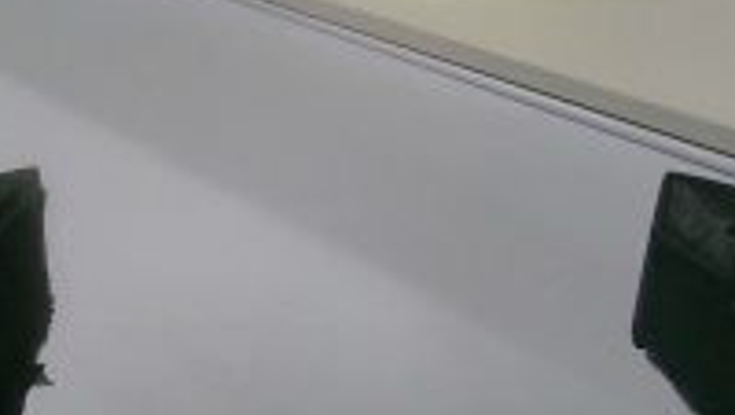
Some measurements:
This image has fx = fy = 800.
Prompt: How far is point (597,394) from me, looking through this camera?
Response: around 7.6 inches

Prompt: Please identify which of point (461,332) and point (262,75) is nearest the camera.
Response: point (461,332)

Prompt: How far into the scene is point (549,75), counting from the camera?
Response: around 10.1 inches

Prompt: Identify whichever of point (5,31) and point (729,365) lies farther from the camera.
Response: point (5,31)

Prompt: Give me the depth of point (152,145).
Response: around 10.3 inches

